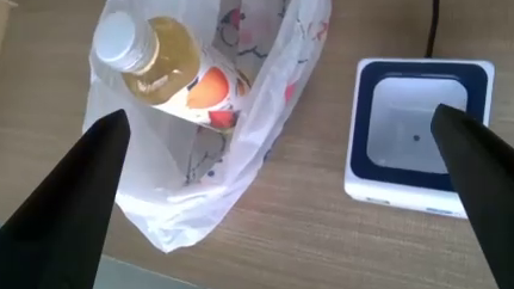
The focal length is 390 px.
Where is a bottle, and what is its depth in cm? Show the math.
Location: (179, 75)
Edges: (145, 102), (194, 38)
Size in pixels = sqrt((194 - 145)**2 + (102 - 38)**2) = 81 px
Physical size ~ 6.1 cm
Depth = focal length * physical size / size in pixels = 390 * 6.1 / 81 = 29.4 cm
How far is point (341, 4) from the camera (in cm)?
38.3
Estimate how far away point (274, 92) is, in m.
0.33
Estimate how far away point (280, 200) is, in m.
0.36
